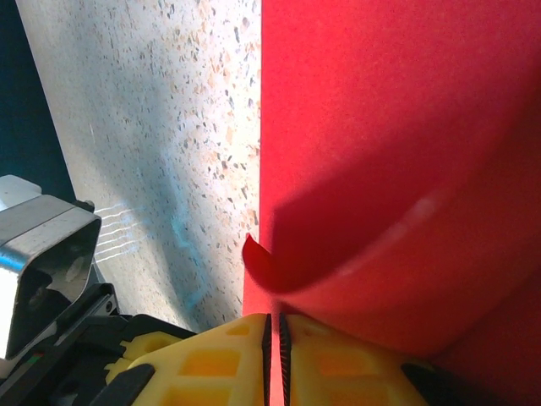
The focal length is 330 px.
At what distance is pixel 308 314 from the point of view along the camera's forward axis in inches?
3.26

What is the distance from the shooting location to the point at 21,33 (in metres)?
0.515

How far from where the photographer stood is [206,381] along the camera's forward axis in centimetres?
5.7

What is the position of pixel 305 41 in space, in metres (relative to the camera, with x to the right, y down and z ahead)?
(0.006, -0.030, 0.059)

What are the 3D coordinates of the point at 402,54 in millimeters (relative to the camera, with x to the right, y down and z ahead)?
(18, -21, 46)

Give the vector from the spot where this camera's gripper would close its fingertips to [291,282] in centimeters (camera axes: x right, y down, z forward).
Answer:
(0.3, -1.6, -1.2)

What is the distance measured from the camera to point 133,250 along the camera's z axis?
28.1 centimetres

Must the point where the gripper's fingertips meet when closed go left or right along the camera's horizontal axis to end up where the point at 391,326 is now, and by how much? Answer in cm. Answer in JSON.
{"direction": "right", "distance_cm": 2.1}

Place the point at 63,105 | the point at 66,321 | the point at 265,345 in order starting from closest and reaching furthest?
the point at 265,345 < the point at 66,321 < the point at 63,105

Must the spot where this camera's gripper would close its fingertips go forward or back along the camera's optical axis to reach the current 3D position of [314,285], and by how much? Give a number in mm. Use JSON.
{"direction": "back", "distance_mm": 18}

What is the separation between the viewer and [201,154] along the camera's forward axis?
118 millimetres

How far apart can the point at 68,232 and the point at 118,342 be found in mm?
60

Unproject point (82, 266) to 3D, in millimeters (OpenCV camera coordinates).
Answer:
(-75, 23, 129)

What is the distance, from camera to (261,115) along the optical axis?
0.255 ft

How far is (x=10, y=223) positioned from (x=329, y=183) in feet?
0.334

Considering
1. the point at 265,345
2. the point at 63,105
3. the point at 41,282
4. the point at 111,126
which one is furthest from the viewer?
the point at 63,105

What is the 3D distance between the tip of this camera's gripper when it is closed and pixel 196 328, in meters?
0.114

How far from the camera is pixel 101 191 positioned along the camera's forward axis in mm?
331

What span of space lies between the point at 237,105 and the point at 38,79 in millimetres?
624

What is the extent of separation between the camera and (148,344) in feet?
0.480

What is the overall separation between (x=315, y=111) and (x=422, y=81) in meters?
0.020

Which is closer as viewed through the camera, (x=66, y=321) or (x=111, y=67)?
(x=66, y=321)

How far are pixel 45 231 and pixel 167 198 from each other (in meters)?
0.064

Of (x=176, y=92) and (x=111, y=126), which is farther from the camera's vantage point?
(x=111, y=126)

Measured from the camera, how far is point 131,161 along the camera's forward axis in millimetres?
200

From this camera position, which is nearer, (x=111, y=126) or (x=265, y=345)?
(x=265, y=345)
